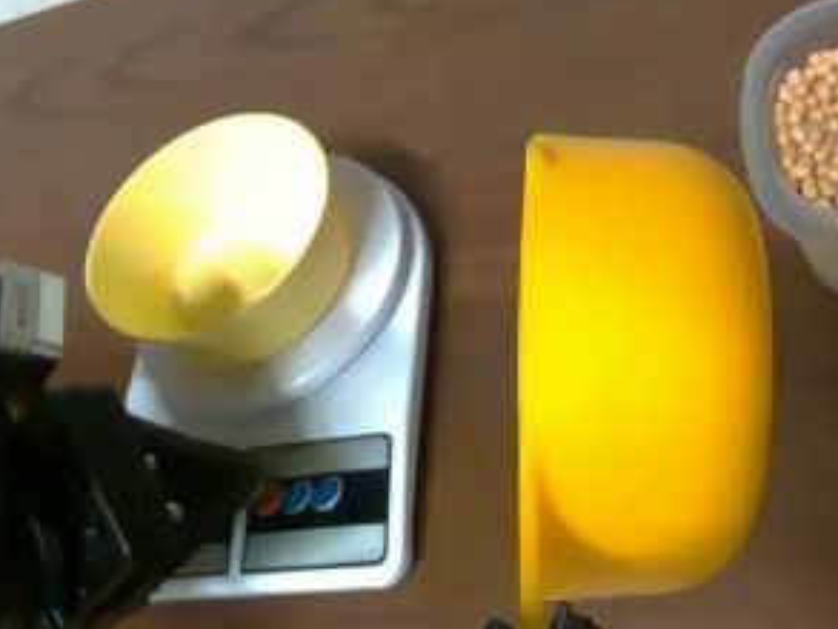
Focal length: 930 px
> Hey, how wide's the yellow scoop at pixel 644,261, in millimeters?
Just about 27mm.
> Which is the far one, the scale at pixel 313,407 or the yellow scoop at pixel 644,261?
It's the scale.
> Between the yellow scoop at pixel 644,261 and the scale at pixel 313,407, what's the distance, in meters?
Looks like 0.324m.
